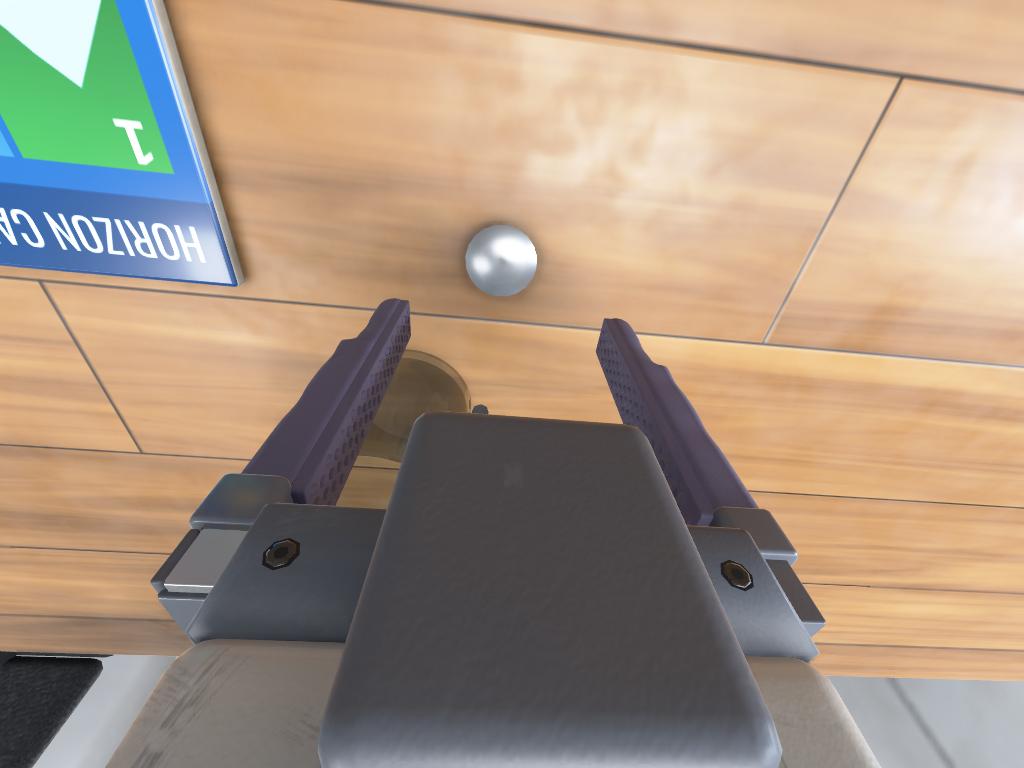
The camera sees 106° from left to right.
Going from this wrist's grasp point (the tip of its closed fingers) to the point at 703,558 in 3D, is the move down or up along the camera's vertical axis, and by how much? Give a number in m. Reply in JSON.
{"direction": "down", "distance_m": 0.052}

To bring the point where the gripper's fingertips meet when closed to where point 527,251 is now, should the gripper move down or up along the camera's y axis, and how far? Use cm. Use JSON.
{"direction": "up", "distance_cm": 4.8}

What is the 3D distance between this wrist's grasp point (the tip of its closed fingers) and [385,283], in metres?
0.103

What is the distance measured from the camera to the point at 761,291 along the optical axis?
23.6cm

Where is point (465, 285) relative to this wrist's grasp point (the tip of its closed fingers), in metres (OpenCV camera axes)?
(-0.025, -0.034, 0.065)

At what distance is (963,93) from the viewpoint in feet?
0.599

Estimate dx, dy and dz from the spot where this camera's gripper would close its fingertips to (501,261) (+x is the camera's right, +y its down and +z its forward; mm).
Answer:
(-3, -42, 46)

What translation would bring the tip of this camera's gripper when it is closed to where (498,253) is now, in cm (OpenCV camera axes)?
(-0.5, -4.6, 4.3)

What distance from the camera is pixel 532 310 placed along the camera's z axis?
242 mm

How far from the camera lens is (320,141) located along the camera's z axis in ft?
0.625

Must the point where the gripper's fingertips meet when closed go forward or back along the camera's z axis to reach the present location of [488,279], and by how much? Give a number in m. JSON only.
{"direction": "forward", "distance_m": 0.051}

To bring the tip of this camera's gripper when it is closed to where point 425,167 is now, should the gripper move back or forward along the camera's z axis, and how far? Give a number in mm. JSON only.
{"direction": "forward", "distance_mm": 30}

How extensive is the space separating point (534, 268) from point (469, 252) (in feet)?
0.121

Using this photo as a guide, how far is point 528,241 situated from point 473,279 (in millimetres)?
37

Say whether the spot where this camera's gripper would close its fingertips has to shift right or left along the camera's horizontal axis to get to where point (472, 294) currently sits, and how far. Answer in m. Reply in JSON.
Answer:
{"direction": "left", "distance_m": 0.022}

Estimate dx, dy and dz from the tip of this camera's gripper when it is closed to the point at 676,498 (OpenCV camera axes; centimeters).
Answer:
(4.2, 5.2, -7.4)

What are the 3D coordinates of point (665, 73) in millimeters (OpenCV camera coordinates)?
(70, -142, 177)

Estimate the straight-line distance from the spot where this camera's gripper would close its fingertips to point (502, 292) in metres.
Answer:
0.065

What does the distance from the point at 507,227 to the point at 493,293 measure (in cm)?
3.7

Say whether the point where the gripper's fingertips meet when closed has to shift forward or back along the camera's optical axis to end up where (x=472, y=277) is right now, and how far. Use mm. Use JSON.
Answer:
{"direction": "forward", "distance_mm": 54}
